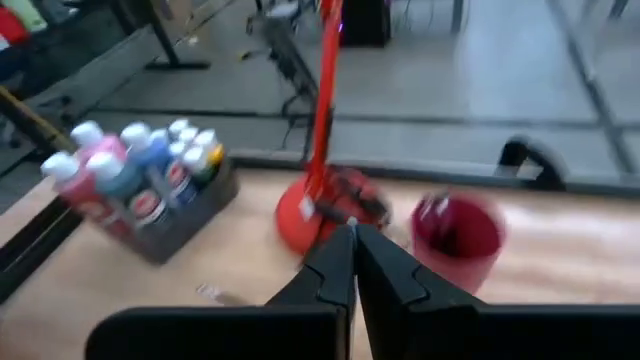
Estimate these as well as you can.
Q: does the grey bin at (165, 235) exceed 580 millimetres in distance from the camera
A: No.
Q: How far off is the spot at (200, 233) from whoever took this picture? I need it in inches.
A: About 19.0 inches from the camera.
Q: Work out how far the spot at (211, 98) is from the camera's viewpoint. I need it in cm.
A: Estimated at 251.0 centimetres.
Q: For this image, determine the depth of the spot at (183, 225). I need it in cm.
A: It's 45.5 centimetres away.
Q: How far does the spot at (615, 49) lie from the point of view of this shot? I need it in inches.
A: Close to 83.1 inches.
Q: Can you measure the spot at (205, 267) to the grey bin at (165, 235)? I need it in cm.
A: Just about 6.9 centimetres.
